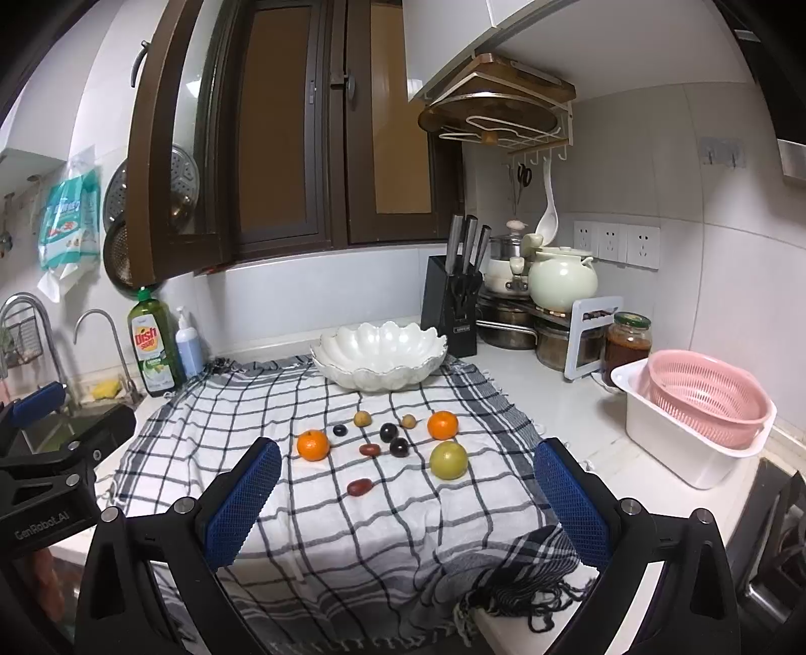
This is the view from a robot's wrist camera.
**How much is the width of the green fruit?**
4.6 cm

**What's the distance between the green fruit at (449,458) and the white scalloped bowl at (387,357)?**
39.1 cm

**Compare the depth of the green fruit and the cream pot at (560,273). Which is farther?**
The cream pot

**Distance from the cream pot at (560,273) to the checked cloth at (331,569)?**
60.1 cm

